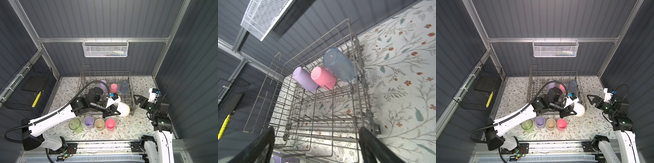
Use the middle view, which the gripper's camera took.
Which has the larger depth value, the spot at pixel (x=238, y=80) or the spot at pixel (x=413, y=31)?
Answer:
the spot at pixel (x=238, y=80)
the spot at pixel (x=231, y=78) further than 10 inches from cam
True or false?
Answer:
true
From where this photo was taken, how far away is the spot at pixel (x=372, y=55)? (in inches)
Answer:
17.2 inches
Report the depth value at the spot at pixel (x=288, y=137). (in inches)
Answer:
20.4 inches
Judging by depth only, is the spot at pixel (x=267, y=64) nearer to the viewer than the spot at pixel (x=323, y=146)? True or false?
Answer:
false
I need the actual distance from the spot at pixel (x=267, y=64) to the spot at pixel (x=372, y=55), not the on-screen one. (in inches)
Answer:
34.6 inches
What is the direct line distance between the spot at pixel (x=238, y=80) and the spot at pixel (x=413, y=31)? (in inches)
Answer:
41.1 inches
